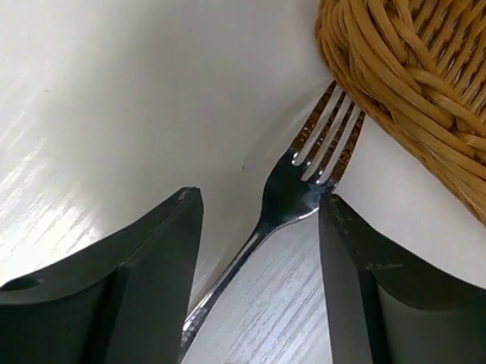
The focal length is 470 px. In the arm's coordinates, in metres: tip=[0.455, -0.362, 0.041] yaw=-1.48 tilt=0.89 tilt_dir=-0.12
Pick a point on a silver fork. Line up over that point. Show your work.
Silver fork: pixel (294, 187)
Spot straight below the gripper: (243, 194)
Gap right in the picture ≈ 0.019 m
Gap up in the picture ≈ 0.002 m
Picture right, in the arm's axes = (cos(yaw), sin(yaw)) = (cos(-1.48), sin(-1.48)) = (0.091, -0.996)
Picture up, in the arm's axes = (-sin(yaw), cos(yaw)) = (0.996, 0.091)
Move = gap right · picture right + gap up · picture up = 0.019 · (0.091, -0.996) + 0.002 · (0.996, 0.091) = (0.004, -0.019) m
Goal = tip + move = (0.455, -0.362) + (0.004, -0.019) = (0.459, -0.381) m
Distance to move = √(0.004² + (-0.019)²) = 0.019 m
Lined up to begin with (within 0.02 m)? 0.019 < 0.02, so yes
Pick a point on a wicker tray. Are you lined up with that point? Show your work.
Wicker tray: pixel (485, 25)
Spot straight below the gripper: (243, 194)
Gap right in the picture ≈ 0.092 m
Gap up in the picture ≈ 0.066 m
Picture right, in the arm's axes = (cos(yaw), sin(yaw)) = (cos(-1.48), sin(-1.48)) = (0.091, -0.996)
Picture up, in the arm's axes = (-sin(yaw), cos(yaw)) = (0.996, 0.091)
Move = gap right · picture right + gap up · picture up = 0.092 · (0.091, -0.996) + 0.066 · (0.996, 0.091) = (0.074, -0.086) m
Goal = tip + move = (0.455, -0.362) + (0.074, -0.086) = (0.529, -0.448) m
Distance to move = √(0.074² + (-0.086)²) = 0.113 m
Lined up (within 0.02 m)? 0.113 ≥ 0.02, so no
